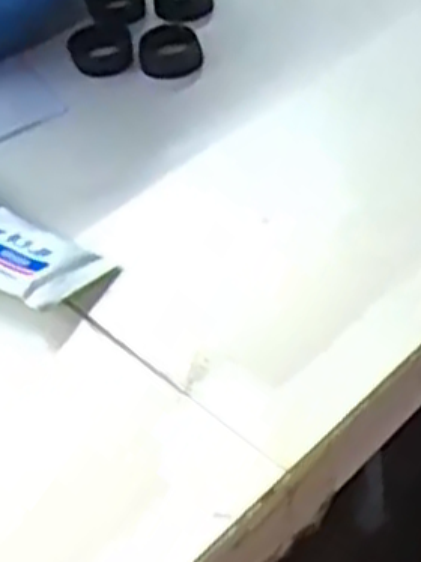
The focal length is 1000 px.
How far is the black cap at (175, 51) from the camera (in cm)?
46.0
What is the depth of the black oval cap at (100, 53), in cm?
46.3
